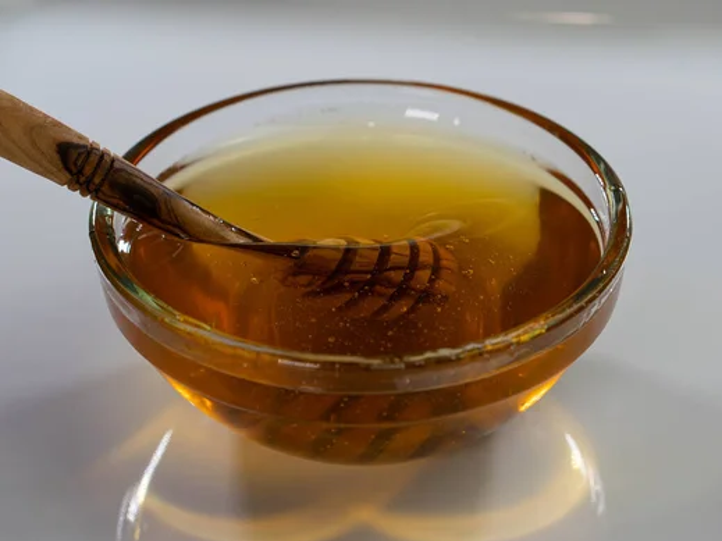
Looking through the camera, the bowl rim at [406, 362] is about 25.9 centimeters away.
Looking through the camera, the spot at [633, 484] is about 30.1 centimeters away.
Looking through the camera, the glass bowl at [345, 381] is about 26.0 centimeters away.
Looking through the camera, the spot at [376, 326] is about 30.4 centimeters away.
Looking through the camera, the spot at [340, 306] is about 30.7 centimeters away.
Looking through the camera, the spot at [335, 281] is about 31.0 centimeters away.
